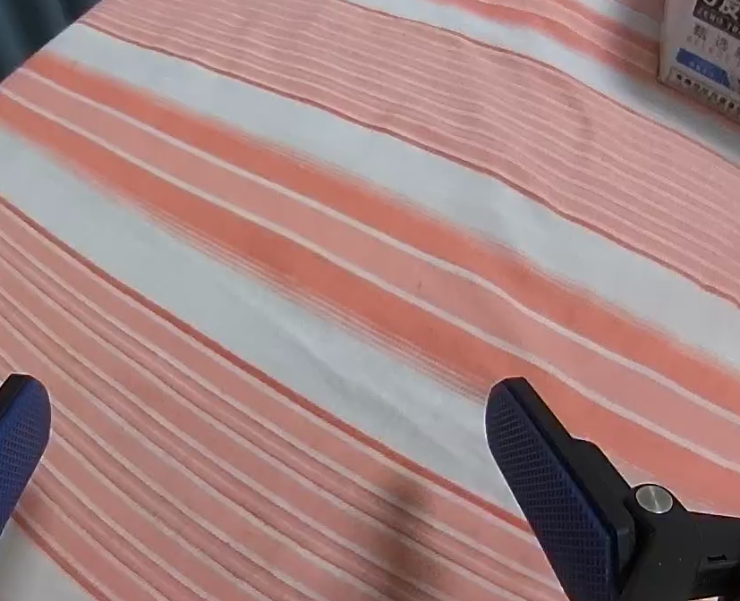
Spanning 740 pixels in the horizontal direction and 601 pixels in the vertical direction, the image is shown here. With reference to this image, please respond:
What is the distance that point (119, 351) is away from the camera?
0.161 meters

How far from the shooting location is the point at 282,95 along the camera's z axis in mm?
223

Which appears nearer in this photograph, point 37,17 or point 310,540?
point 310,540

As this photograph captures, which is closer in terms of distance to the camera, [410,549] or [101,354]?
[410,549]

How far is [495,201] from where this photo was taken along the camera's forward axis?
0.199m

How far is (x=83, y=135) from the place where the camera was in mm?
206

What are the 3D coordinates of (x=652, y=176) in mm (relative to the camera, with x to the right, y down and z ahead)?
(124, -48, 211)

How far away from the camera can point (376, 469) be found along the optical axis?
15.0 cm

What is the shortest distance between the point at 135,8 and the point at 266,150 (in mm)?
148

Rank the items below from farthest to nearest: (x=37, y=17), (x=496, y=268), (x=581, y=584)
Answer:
(x=37, y=17) → (x=496, y=268) → (x=581, y=584)

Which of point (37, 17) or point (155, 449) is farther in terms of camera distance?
point (37, 17)

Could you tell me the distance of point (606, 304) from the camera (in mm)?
180

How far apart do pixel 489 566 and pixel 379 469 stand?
4.2 centimetres

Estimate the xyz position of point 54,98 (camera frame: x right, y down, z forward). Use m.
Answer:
(-0.148, -0.094, 0.218)

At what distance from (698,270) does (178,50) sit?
0.253 meters

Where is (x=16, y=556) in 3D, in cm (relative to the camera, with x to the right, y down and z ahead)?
(-9.7, 8.0, 12.5)

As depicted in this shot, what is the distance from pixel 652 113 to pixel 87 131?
0.864ft

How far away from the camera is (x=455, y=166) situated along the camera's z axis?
206 mm

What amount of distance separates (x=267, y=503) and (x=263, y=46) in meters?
0.204

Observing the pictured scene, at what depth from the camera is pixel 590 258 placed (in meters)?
0.189

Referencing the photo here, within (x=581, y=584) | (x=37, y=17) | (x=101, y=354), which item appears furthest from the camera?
(x=37, y=17)

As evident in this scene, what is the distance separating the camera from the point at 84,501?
0.137 metres

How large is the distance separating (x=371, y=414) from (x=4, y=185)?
0.573 ft
